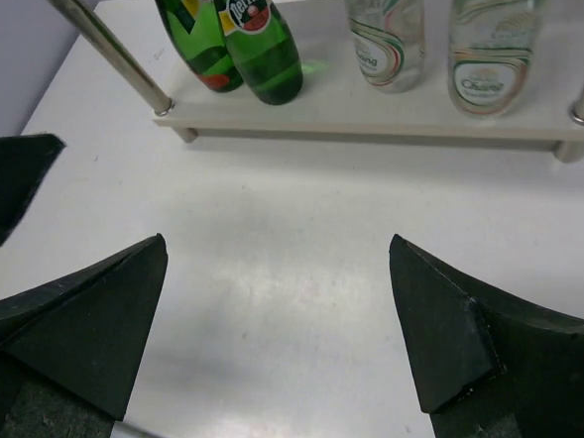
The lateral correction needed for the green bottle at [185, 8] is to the left.
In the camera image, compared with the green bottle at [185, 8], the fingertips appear lower.
